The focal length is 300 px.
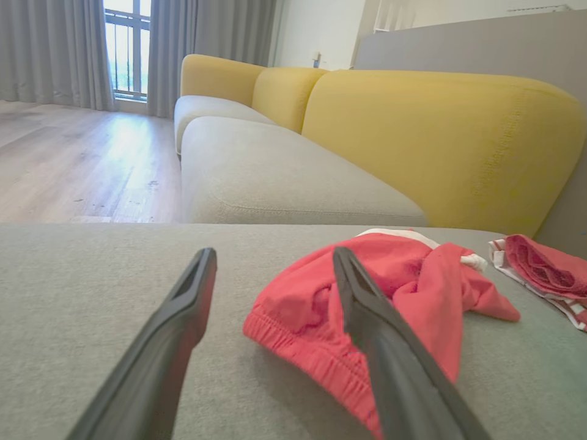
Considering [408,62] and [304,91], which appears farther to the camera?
[304,91]

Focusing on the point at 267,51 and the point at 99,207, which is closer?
the point at 99,207

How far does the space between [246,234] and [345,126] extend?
994 millimetres

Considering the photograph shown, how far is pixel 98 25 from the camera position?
9.039 feet

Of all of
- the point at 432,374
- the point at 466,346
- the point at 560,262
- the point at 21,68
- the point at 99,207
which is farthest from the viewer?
the point at 21,68

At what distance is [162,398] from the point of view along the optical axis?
0.190ft

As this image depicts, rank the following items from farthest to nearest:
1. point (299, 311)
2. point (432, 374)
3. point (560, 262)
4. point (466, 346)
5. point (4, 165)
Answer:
point (4, 165) → point (560, 262) → point (466, 346) → point (299, 311) → point (432, 374)

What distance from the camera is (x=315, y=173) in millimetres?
749

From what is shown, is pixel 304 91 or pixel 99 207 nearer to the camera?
pixel 99 207

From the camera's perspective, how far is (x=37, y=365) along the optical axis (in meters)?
0.158

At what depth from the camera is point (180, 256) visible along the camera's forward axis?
293 millimetres

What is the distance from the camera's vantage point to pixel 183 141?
1265mm

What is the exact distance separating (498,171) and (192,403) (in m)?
0.778

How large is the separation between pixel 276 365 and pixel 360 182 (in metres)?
0.645

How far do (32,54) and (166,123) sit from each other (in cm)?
141.1

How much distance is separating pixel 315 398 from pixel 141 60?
3.864 m

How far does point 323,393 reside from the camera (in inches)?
7.28

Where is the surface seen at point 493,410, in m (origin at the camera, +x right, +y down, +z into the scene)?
(0.136, 0.130, 0.201)

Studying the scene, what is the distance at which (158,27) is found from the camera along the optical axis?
9.638 feet

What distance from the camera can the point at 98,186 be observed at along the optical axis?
129.4cm

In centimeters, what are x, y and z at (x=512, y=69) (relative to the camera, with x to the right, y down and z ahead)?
(67.1, -46.3, 95.3)

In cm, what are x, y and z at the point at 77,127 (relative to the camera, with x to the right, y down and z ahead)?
(-166.1, -72.0, 218.9)

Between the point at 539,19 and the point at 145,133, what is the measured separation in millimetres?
2440
